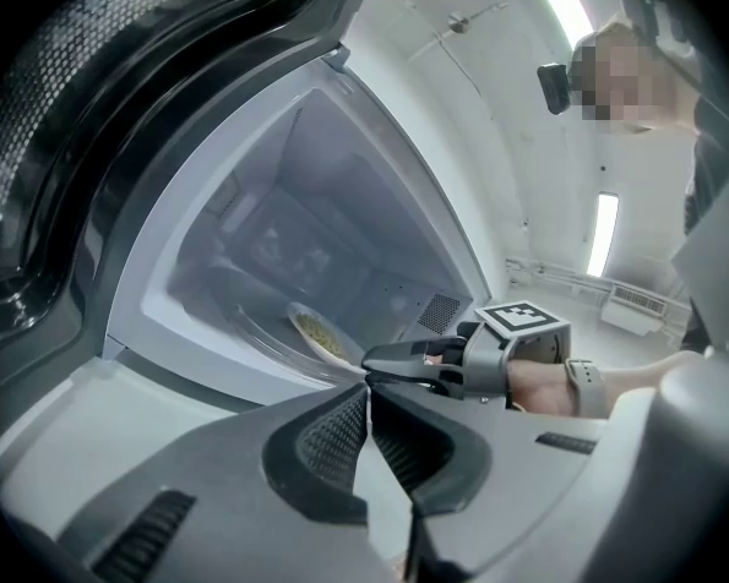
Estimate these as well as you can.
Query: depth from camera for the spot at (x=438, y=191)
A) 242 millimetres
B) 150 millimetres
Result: B)
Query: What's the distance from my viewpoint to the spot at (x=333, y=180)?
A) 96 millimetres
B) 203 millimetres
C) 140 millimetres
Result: B)
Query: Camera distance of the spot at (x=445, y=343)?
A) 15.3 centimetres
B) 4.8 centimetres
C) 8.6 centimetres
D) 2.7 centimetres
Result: A)
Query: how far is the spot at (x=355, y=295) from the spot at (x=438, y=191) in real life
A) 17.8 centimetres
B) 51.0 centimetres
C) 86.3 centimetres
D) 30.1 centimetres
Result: D)
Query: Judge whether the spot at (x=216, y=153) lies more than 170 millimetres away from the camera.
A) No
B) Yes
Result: A)
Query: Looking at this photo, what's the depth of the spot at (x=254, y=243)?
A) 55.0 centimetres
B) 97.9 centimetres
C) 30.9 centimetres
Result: C)
